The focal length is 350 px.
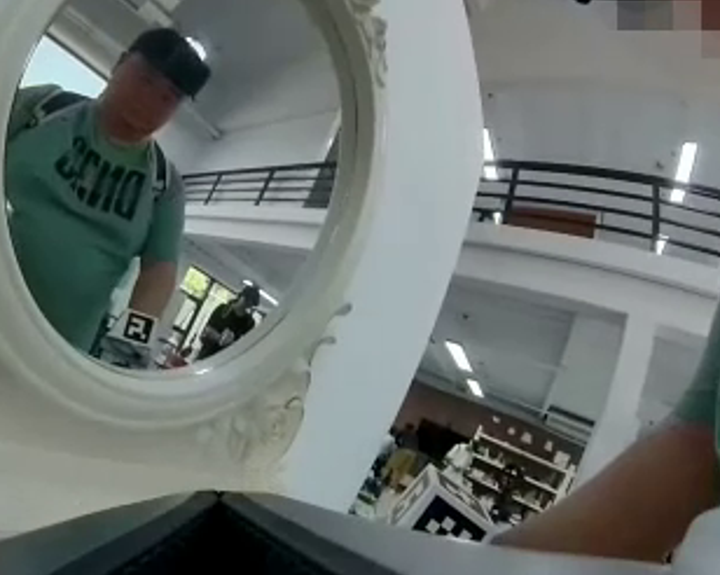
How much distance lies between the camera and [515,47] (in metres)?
3.966

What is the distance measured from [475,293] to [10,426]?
3618 millimetres

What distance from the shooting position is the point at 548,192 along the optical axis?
3.439m

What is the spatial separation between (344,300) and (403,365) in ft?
1.356

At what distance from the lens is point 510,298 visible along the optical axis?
324.4 centimetres

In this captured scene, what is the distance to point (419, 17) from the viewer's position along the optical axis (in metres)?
0.676

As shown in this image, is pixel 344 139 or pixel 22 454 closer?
pixel 22 454

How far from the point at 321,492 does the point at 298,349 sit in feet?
1.342

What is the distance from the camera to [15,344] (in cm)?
17.8

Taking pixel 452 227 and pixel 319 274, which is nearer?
pixel 319 274

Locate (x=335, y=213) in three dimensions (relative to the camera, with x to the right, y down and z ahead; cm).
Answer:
(-3.5, -11.4, 55.2)

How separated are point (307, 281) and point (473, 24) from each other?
4858 millimetres

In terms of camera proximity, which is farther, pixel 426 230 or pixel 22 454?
pixel 426 230

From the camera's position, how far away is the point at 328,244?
54.1cm

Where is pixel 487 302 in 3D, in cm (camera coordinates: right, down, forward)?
(124.5, 13.6, 360.1)

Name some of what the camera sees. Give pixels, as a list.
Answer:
- mirror [162,164]

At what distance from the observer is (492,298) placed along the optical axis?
3467mm

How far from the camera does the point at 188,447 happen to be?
36.0 cm
